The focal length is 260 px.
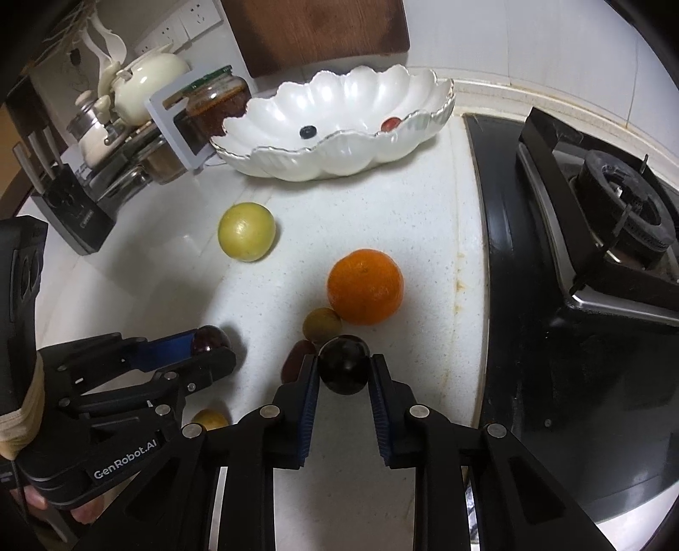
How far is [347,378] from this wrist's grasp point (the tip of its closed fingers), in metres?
0.02

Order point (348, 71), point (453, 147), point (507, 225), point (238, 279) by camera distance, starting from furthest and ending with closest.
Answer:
1. point (348, 71)
2. point (453, 147)
3. point (238, 279)
4. point (507, 225)

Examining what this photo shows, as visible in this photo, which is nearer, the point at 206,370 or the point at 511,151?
the point at 206,370

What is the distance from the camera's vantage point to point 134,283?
0.834 feet

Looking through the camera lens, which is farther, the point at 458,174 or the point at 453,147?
the point at 453,147

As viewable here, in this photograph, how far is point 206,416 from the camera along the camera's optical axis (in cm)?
13.2

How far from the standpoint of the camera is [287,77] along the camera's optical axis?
339 millimetres

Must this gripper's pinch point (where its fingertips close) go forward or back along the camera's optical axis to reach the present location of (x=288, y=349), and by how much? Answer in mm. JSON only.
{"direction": "forward", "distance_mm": 36}

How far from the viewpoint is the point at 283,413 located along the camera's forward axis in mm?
78

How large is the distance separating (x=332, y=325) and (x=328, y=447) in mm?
71

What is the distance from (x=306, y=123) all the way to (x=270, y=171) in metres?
0.18

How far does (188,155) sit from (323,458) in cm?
43.6

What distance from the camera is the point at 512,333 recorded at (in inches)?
5.17

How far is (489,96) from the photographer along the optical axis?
0.880 feet

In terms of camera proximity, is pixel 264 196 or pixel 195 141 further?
pixel 195 141

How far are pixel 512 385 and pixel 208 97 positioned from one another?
453 mm

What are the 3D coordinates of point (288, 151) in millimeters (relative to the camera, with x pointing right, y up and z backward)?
(-41, 107, -176)

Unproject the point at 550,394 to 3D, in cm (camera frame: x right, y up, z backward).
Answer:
(11.8, -5.8, -10.5)

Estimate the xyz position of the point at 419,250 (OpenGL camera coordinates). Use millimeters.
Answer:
(55, 30, -181)

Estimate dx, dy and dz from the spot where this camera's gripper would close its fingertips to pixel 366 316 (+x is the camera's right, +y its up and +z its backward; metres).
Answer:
(0.012, 0.023, -0.014)

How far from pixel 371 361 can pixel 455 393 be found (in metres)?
0.06

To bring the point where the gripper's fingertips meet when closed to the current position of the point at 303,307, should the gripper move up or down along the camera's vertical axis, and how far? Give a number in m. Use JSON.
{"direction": "up", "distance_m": 0.026}

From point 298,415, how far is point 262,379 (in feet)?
0.29

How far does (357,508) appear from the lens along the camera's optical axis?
106mm

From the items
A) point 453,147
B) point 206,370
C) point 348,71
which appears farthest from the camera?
point 348,71

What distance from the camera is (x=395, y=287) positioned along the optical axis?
140 millimetres

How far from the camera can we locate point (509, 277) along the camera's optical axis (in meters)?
0.15
